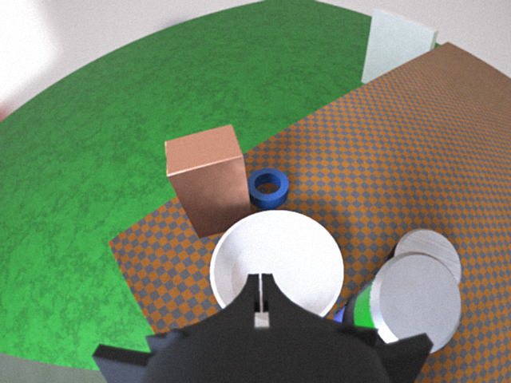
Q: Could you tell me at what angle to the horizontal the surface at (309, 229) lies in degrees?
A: 72 degrees
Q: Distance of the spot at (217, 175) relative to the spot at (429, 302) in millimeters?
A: 184 millimetres
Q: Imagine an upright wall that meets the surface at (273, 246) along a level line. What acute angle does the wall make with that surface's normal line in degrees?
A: 0 degrees
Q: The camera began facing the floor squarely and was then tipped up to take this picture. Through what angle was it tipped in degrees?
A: 37 degrees
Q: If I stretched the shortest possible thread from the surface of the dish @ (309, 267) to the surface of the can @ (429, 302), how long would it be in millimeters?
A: 9 millimetres
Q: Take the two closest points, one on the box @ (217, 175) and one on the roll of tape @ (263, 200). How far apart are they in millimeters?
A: 5 millimetres
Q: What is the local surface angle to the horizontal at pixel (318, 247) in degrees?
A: 61 degrees
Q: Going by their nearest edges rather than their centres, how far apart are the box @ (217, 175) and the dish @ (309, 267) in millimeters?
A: 11 millimetres
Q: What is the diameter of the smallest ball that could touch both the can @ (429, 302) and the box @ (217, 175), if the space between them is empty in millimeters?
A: 134 millimetres
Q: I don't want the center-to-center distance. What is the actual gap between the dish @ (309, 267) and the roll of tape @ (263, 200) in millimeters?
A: 29 millimetres
